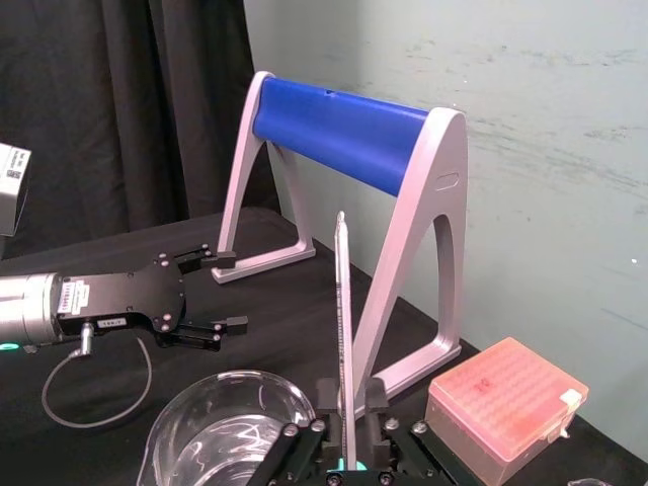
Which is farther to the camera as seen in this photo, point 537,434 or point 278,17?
point 278,17

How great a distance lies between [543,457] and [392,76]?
701mm

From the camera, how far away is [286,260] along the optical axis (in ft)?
2.013

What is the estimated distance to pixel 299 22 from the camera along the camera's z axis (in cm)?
99.3

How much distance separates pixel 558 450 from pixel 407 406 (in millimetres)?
136

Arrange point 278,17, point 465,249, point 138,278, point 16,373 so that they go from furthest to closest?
point 278,17 → point 465,249 → point 16,373 → point 138,278

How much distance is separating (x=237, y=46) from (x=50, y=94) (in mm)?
470

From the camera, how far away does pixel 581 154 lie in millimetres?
556

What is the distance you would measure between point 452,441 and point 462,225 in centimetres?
19.0

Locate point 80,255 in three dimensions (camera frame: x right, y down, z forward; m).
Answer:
(-0.390, 0.010, 0.623)

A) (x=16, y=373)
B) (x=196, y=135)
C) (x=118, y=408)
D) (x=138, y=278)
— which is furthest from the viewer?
(x=196, y=135)

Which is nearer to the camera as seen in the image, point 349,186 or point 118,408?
point 118,408

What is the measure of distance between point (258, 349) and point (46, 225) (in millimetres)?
944

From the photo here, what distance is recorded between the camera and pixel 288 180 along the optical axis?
1.874ft

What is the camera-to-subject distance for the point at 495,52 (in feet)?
2.022

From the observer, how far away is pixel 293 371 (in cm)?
42.7

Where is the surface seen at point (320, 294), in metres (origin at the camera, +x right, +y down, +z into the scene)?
(-0.011, 0.062, 0.554)

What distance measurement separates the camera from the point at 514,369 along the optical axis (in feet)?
1.197

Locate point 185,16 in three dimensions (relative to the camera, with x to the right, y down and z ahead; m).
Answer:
(-0.275, -0.449, 0.762)

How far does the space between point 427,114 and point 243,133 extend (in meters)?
0.271

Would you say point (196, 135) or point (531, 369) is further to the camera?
point (196, 135)

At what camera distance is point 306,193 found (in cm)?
119.3

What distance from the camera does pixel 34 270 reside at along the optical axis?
1.911 ft
